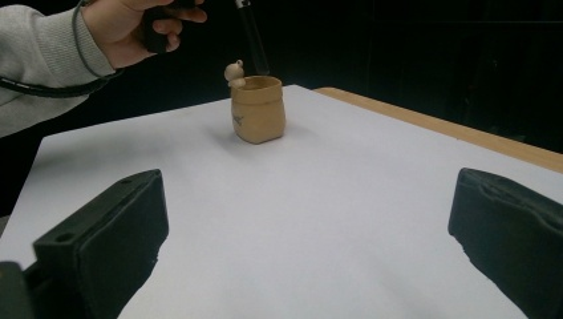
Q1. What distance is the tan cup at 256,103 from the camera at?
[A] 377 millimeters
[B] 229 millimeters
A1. A

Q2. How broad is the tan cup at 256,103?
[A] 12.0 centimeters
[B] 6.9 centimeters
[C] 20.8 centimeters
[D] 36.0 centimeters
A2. B

